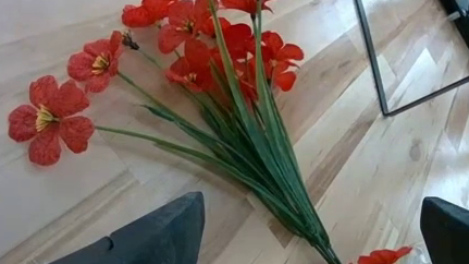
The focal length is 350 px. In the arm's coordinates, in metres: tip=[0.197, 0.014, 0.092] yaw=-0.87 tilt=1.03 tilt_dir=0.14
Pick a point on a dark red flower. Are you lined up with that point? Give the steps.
Dark red flower: pixel (39, 120)
Spot straight below the gripper: (170, 258)
Gap right in the picture: about -0.072 m
Gap up in the picture: about 0.048 m
Picture right, in the arm's axes = (cos(yaw), sin(yaw)) = (cos(-0.87), sin(-0.87)) = (0.645, -0.764)
Picture up, in the arm's axes = (-sin(yaw), cos(yaw)) = (0.764, 0.645)
Move = gap right * picture right + gap up * picture up = -0.072 * (0.645, -0.764) + 0.048 * (0.764, 0.645) = (-0.010, 0.086) m
New position = tip + move = (0.197, 0.014) + (-0.010, 0.086) = (0.187, 0.100) m
Distance to move = sqrt((-0.010)^2 + 0.086^2) = 0.087 m
Lined up (within 0.02 m)? 0.087 >= 0.02, so no
